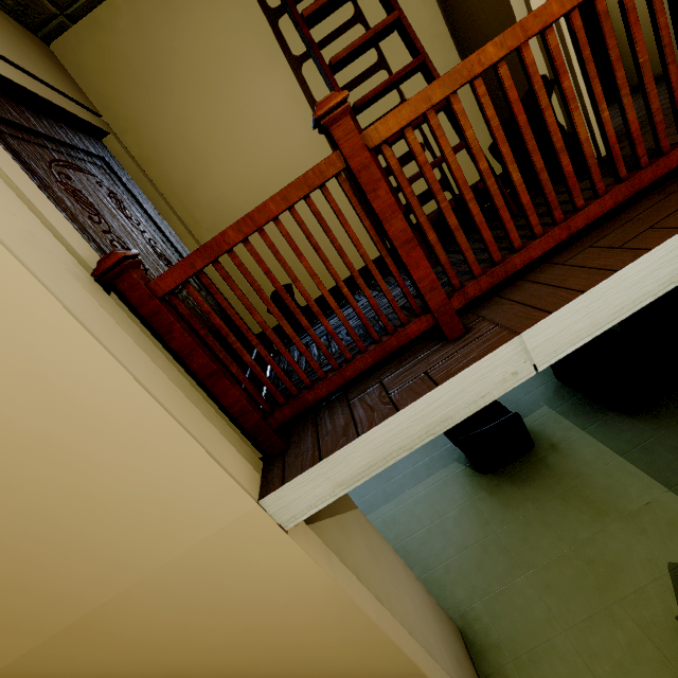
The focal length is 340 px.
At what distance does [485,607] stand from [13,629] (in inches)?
141

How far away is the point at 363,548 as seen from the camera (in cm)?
225

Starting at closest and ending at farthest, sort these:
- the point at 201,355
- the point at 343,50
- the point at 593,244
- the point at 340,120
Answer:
the point at 340,120 < the point at 201,355 < the point at 593,244 < the point at 343,50

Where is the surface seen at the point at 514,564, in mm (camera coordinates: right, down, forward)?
(1759, 2258, 3400)

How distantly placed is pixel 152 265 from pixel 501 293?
204cm

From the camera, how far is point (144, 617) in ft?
4.86

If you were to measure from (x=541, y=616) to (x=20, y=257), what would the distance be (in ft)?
14.1

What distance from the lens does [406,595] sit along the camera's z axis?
244 cm

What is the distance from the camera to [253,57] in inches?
103

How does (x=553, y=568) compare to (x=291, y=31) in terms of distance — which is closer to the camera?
(x=291, y=31)

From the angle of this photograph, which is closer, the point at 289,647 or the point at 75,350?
the point at 75,350

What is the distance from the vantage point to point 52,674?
1513 millimetres

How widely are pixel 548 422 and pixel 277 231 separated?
4187 mm

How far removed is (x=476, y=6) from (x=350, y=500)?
12.0ft

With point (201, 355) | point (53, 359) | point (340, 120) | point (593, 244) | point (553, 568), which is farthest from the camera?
point (553, 568)

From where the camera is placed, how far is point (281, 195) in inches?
50.9

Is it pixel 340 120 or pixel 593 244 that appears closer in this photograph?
pixel 340 120

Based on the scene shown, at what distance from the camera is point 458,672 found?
246cm

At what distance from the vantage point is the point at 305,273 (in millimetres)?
3160

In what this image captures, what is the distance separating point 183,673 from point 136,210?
2.74m

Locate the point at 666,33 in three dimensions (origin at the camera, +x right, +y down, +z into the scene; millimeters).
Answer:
(1267, -1181, 1310)

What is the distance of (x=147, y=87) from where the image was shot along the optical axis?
8.52ft

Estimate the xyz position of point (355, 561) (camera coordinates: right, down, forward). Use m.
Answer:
(0.10, 1.32, 2.00)
